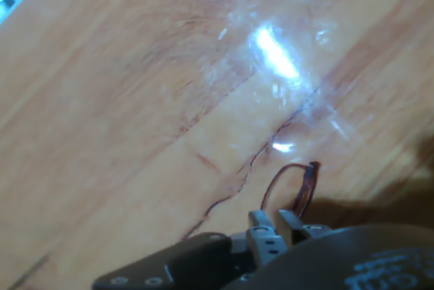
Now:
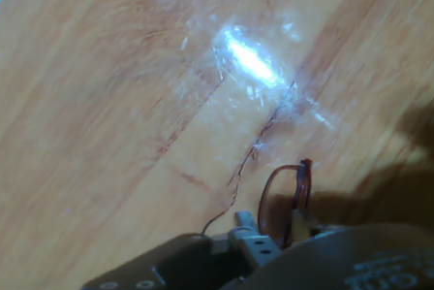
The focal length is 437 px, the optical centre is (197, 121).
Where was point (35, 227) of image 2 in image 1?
[54, 178]
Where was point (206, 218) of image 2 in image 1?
[213, 199]
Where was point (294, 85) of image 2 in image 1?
[318, 91]
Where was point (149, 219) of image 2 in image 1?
[160, 190]
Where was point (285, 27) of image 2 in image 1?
[319, 35]
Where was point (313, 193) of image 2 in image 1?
[316, 193]
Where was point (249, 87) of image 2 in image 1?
[275, 86]
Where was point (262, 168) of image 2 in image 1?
[272, 162]
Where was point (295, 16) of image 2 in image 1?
[332, 27]
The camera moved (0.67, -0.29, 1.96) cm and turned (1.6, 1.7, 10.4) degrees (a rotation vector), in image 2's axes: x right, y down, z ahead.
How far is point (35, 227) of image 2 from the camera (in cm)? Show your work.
Match in image 1: (54, 178)
Lens distortion: small
With the camera's turn undone = (54, 178) rotated by (-1.6, -1.7, -10.4) degrees = (53, 218)
Parallax in x = 53 - 35 = 18 px
Pixels from centre = 53 - 197 = -144 px
Depth = (focal length · move right - pixels from centre · move ahead) / parallax = (437 · 0.67 - (-144) · 1.96) / 18 = (292.79 - (-282.24)) / 18 = 575.03 / 18 = 31.9 cm
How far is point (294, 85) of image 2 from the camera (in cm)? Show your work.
Match in image 1: (318, 91)
Lens distortion: small
With the camera's turn undone = (318, 91) rotated by (-1.6, -1.7, -10.4) degrees = (298, 83)
Parallax in x = 298 - 294 = 4 px, too small to triangulate
Depth by eye ≈ 26.7 cm
